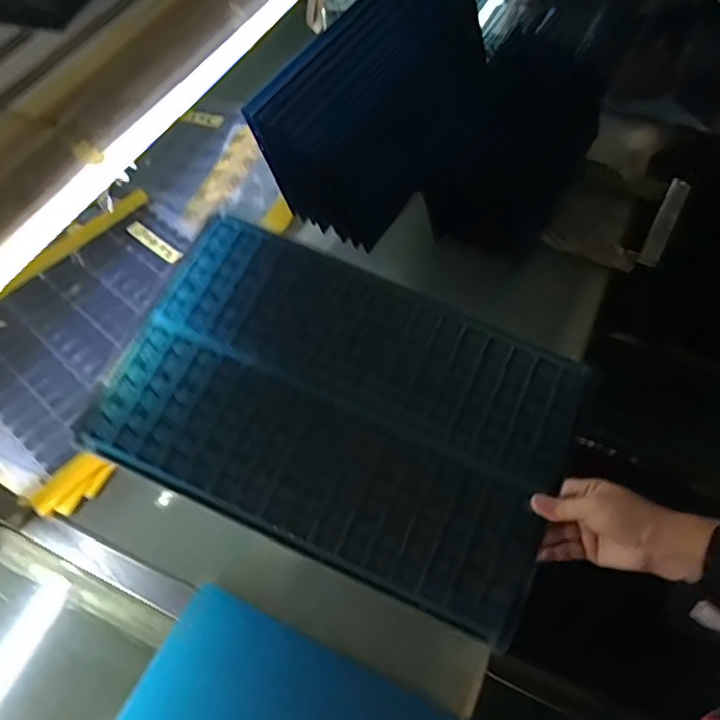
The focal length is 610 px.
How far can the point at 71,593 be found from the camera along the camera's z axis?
62.8 centimetres

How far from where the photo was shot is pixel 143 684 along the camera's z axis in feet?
1.941

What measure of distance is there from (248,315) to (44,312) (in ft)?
1.169

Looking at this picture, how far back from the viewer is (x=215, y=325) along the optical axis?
623 millimetres

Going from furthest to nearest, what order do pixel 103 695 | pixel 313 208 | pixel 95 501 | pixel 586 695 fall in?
pixel 586 695 → pixel 313 208 → pixel 95 501 → pixel 103 695

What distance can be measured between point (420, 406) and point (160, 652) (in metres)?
0.349

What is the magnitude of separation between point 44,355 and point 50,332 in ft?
0.113

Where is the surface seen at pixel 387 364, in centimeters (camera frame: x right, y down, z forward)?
(2.8, 0.5, 61.8)

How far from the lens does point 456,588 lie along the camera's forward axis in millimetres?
550

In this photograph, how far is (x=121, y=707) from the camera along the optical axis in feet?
1.909

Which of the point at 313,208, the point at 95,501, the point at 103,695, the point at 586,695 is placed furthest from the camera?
the point at 586,695

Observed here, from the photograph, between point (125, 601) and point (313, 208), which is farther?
point (313, 208)

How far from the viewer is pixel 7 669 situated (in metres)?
0.595

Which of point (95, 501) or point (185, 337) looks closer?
point (185, 337)

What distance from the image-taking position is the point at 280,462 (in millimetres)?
582

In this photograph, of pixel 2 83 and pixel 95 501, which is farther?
pixel 95 501

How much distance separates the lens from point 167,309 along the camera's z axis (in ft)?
2.049

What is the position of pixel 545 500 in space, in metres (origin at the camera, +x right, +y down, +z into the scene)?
(0.171, 0.130, 0.568)

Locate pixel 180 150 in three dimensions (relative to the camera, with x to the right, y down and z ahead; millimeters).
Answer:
(-278, -323, 949)

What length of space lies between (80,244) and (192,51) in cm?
35.5

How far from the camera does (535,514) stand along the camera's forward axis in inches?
22.70

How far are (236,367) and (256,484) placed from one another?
11.6 cm

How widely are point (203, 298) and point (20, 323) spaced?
0.331 meters
